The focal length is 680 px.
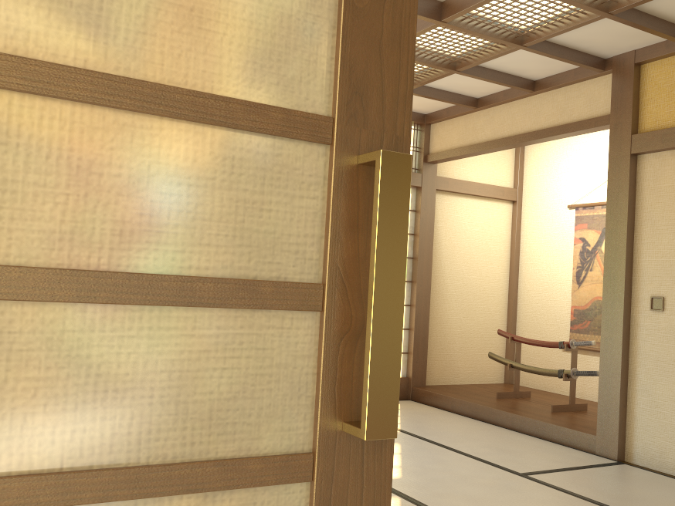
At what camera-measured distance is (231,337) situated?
0.68 m

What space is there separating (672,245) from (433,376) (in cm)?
318

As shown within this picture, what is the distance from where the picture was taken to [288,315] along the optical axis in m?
0.72

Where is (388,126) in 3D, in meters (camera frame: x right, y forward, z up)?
(0.06, 0.77, 0.14)

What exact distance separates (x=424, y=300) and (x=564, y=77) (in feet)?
8.71

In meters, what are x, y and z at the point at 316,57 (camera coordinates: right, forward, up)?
(-0.02, 0.74, 0.21)

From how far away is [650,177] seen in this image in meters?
4.96

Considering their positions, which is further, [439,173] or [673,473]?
[439,173]

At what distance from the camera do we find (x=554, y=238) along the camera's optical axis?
24.5 feet

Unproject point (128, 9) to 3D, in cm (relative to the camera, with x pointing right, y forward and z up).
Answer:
(-19, 64, 23)

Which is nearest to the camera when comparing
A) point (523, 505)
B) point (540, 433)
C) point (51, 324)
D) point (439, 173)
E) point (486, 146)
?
point (51, 324)

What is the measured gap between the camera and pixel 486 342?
7.72 meters

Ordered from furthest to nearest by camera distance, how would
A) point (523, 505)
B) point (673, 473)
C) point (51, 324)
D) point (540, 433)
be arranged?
1. point (540, 433)
2. point (673, 473)
3. point (523, 505)
4. point (51, 324)

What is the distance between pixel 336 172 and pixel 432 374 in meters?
6.81

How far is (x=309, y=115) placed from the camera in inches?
28.6

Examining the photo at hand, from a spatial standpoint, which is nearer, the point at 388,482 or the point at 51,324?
the point at 51,324

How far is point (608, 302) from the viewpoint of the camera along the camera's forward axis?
509 cm

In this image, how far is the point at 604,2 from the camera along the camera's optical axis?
13.7 feet

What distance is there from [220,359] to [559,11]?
442 centimetres

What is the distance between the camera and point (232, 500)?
68 cm

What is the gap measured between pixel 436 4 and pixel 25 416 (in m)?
4.37

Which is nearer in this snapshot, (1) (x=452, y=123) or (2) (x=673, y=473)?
(2) (x=673, y=473)

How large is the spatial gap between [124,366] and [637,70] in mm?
5256
